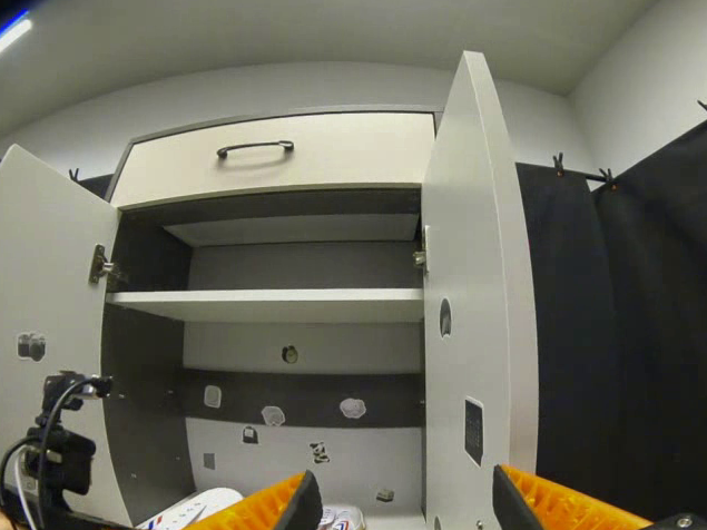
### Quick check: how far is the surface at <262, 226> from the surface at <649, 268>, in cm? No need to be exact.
104 cm

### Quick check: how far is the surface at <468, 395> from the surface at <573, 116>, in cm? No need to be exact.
256 cm

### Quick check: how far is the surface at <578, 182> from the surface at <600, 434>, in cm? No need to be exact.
93 cm

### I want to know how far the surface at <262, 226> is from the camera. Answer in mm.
657 mm

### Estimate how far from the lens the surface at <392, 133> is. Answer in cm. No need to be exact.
51 cm

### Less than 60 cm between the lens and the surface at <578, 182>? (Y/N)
N

